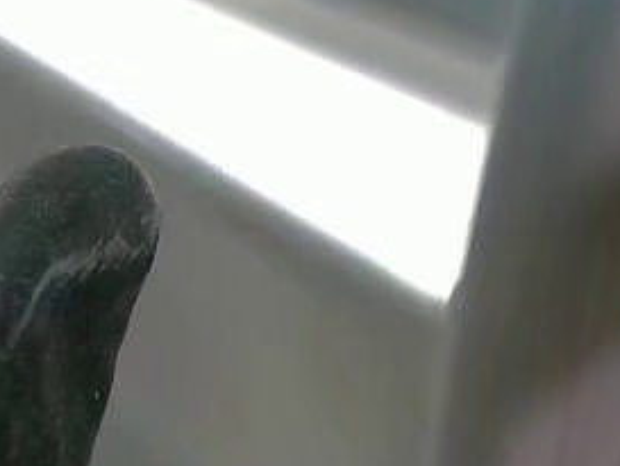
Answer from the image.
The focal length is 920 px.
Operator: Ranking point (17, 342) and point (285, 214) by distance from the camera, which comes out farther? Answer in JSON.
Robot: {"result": "point (285, 214)"}
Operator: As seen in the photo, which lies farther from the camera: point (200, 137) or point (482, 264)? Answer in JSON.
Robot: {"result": "point (200, 137)"}
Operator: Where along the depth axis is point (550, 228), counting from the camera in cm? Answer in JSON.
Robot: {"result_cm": 9.7}
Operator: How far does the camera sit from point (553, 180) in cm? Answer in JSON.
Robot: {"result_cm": 9.4}
